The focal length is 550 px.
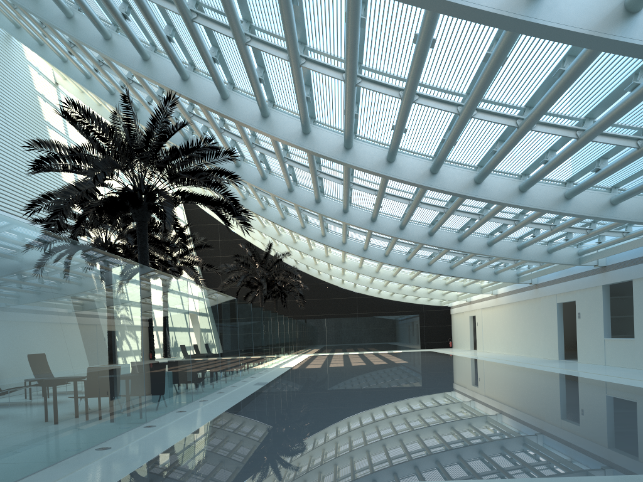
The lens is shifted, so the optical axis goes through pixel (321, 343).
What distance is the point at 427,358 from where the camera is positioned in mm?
28170

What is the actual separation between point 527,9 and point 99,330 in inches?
248

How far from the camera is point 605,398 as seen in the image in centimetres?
1023

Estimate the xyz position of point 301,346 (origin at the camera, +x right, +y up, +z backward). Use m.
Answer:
(-1.55, -0.25, -41.47)

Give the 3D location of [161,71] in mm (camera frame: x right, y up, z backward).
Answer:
(-3467, 5858, -11829)

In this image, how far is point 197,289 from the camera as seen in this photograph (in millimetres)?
12697

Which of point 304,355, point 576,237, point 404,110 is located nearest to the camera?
point 404,110

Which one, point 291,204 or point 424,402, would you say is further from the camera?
point 291,204

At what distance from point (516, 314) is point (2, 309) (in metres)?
24.9

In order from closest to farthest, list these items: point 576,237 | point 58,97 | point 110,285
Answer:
1. point 110,285
2. point 576,237
3. point 58,97

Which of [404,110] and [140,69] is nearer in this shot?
[404,110]

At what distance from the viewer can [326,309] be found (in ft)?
140

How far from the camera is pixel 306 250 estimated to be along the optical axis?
30004mm

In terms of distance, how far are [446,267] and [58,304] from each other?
19508mm

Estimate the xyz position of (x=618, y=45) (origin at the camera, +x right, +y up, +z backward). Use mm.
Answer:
(3011, 3019, -5556)

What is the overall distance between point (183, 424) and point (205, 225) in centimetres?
3624

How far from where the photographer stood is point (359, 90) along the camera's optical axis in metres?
9.68

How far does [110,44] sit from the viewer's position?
11861mm

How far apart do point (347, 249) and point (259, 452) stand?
18.2m

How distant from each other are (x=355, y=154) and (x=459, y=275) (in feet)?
43.2

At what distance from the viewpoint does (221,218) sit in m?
13.9

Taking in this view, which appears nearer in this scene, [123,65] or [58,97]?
[123,65]

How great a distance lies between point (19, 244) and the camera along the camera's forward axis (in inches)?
222
